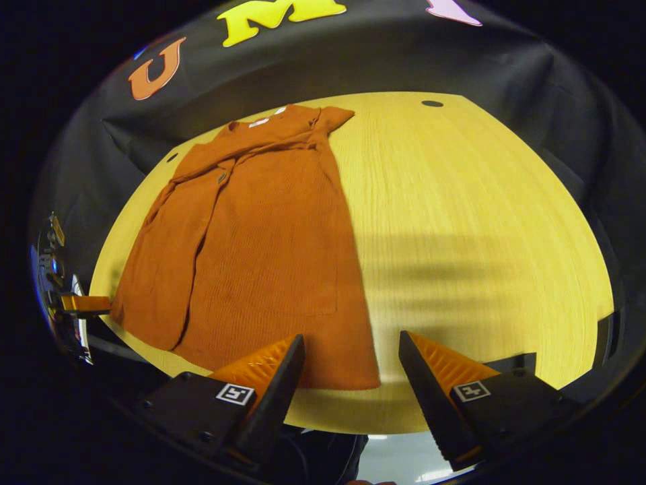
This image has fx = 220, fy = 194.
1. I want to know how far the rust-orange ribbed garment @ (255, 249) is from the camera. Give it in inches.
9 in
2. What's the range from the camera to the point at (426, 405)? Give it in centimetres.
7 cm
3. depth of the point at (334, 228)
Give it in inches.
9 in
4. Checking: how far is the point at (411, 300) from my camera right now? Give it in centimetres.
16 cm
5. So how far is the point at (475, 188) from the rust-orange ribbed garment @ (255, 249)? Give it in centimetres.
26 cm
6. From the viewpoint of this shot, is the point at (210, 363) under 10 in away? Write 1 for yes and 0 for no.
1
